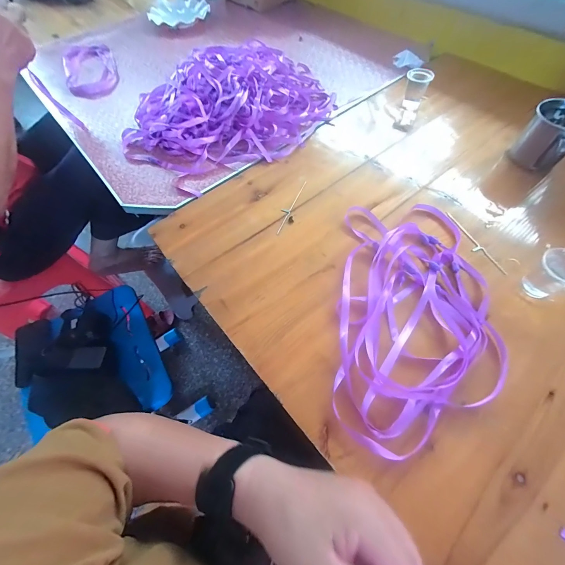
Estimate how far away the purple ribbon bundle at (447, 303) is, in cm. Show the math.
Edge pixels: (416, 204), (416, 452)
Actual size ≈ 31.8 cm
Apparent size = 452 - 204 = 248 px
Focal length ≈ 270 px
Depth = focal length · actual size / apparent size = 270 · 31.8 / 248 = 34.6 cm
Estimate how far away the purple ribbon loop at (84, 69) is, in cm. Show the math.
Edge pixels: (64, 71), (118, 71)
Actual size ≈ 13.7 cm
Apparent size = 118 - 64 = 54 px
Depth = focal length · actual size / apparent size = 270 · 13.7 / 54 = 68.5 cm
